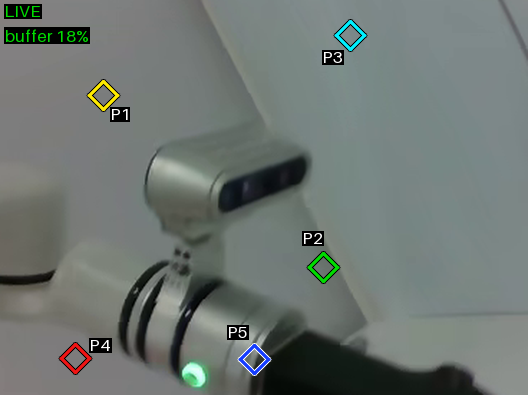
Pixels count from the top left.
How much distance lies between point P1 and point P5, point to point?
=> 53.4 cm
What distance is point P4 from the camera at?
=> 88.9 cm
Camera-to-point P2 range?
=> 101.5 cm
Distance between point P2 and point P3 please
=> 29.5 cm
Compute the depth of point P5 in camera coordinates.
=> 46.4 cm
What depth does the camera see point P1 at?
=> 93.4 cm
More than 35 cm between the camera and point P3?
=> Yes
